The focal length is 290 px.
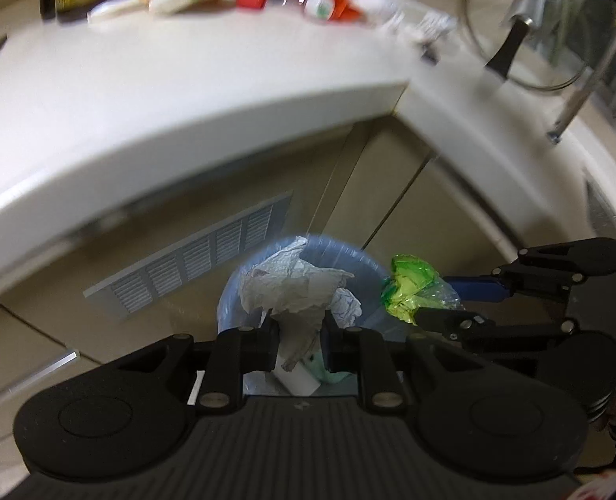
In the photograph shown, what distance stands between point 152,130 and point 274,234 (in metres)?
0.241

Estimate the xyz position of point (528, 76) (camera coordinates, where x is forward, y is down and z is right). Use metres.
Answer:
(0.480, -0.424, 0.547)

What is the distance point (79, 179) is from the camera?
0.104m

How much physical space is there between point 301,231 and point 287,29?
26.1cm

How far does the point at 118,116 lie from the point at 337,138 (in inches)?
8.04

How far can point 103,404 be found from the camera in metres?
0.048

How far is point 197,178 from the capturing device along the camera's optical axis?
19.5cm

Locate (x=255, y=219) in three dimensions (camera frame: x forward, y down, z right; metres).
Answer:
(0.299, -0.032, -0.054)

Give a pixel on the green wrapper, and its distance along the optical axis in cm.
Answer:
[408,286], 18.7 cm

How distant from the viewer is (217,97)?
0.148 meters

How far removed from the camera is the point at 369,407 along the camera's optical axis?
0.192ft

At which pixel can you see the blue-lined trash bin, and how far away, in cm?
(229, 286), 34.3 cm

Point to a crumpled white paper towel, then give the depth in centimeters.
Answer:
(297,289), 15.0 centimeters

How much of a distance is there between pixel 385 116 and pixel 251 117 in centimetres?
19.0

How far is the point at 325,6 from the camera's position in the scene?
0.833ft

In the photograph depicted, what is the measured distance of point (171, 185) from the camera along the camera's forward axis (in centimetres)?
18.2

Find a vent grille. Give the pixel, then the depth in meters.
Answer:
[190,263], 0.282 meters

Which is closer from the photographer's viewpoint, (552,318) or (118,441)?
(118,441)

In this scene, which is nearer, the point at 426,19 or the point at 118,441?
the point at 118,441

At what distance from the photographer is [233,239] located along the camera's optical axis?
30.3 centimetres

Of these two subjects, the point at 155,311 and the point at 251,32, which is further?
the point at 155,311
